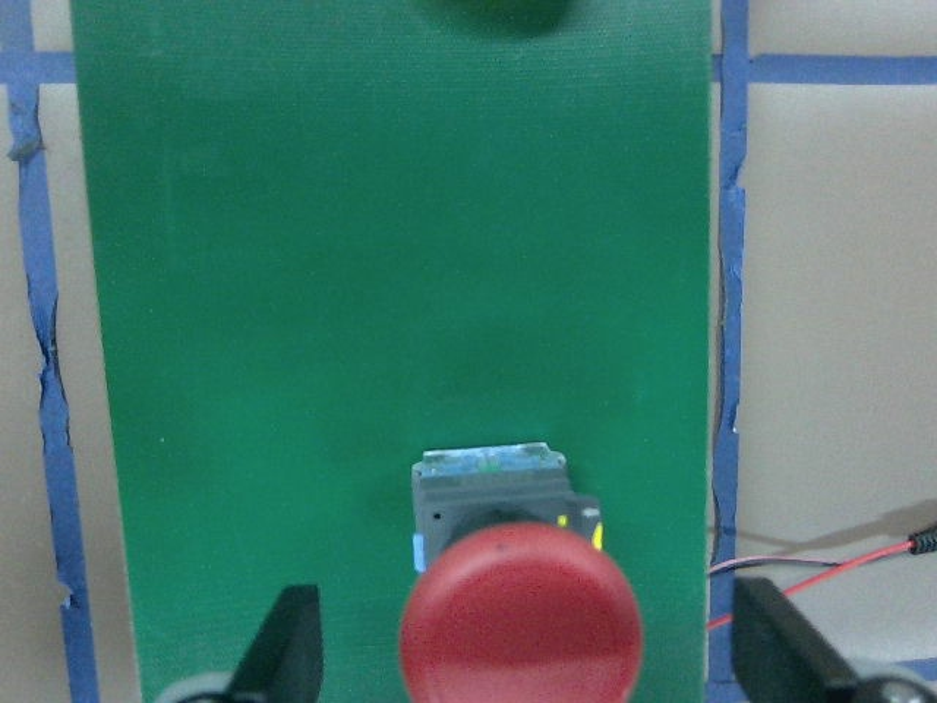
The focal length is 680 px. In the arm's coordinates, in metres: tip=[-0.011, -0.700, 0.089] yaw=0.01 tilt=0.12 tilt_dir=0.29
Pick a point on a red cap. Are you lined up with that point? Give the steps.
Red cap: pixel (521, 614)
Spot straight below the gripper: (521, 596)
Error right in the picture ≈ -0.003 m
Error up in the picture ≈ 0.003 m
Picture right, in the arm's axes = (cos(yaw), sin(yaw)) = (cos(0.01), sin(0.01)) = (1.000, 0.010)
Picture up, in the arm's axes = (-sin(yaw), cos(yaw)) = (-0.010, 1.000)
Move = error right · picture right + error up · picture up = -0.003 · (1.000, 0.010) + 0.003 · (-0.010, 1.000) = (-0.003, 0.003) m
New position = tip + move = (-0.011, -0.700) + (-0.003, 0.003) = (-0.014, -0.697) m
Distance to move = √((-0.003)² + 0.003²) = 0.004 m
Lined up (within 0.02 m)? 0.004 < 0.02, so yes
